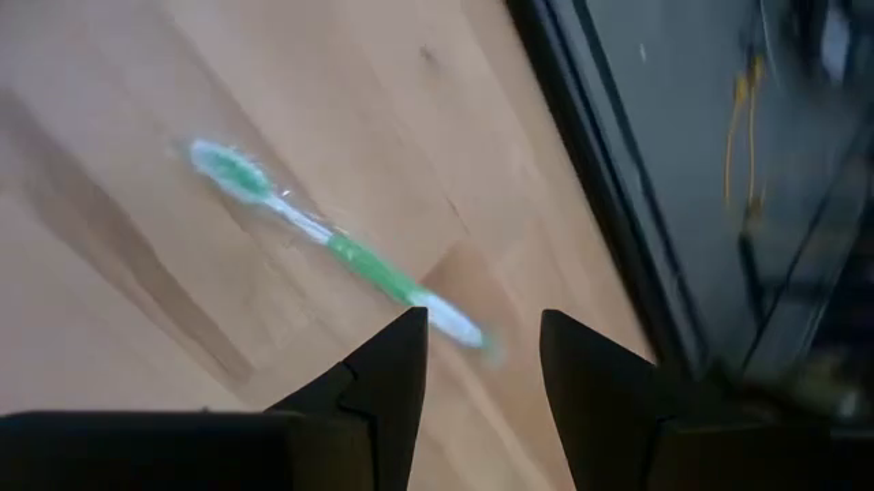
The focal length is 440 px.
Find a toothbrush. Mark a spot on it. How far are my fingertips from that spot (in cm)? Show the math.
Where the fingertips would meet: at (482, 327), depth ≈ 11.0 cm
Toothbrush: at (220, 161), depth ≈ 17.5 cm
Ahead = object depth - fingertip depth = 17.5 - 11.0 = 6.5 cm
Right of the fingertips ≈ -9.8 cm
Down from the fingertips ≈ -5.4 cm
Total distance = √(ahead² + right² + down²) = √(6.5² + (-9.8)² + (-5.4)²) = 12.9 cm
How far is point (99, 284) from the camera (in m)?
0.156
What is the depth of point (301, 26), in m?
0.188
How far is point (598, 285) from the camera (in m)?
0.334
